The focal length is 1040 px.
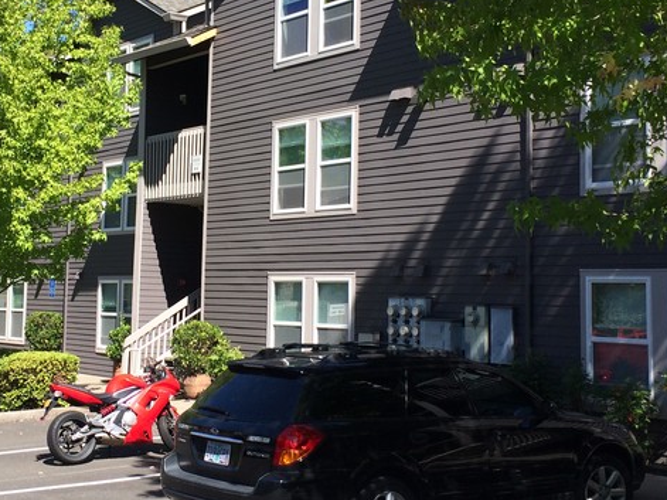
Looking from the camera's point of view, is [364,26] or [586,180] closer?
[586,180]

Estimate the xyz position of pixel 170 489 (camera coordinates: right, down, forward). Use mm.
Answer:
(-1398, 2038, 8967)

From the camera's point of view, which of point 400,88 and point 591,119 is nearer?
point 591,119

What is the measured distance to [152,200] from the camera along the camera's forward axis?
2315 centimetres

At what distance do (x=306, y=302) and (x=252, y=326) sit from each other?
1626mm

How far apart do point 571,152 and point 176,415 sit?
6551mm

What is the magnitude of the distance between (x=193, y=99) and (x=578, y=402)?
1390 cm

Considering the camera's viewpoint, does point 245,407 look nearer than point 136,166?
Yes

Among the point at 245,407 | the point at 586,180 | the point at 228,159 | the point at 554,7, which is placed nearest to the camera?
the point at 554,7

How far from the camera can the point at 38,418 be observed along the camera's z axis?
662 inches

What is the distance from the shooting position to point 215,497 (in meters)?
8.48

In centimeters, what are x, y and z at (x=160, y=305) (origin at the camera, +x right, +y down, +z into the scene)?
(-392, 125, 2346)

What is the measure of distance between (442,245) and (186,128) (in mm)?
9393

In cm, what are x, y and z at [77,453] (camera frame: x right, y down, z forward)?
(-319, 253, 1291)

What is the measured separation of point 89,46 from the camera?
65.9 ft

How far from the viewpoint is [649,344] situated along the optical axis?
45.7 ft

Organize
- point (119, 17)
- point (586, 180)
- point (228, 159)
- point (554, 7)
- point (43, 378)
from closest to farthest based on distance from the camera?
point (554, 7) < point (586, 180) < point (43, 378) < point (228, 159) < point (119, 17)

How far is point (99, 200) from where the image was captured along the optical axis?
17898 mm

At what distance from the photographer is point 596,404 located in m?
13.8

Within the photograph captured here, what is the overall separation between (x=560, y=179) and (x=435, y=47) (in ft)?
22.4

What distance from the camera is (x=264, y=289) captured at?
20.1 m

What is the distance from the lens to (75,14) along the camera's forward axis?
18.3 metres

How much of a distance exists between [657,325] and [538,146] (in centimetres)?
306
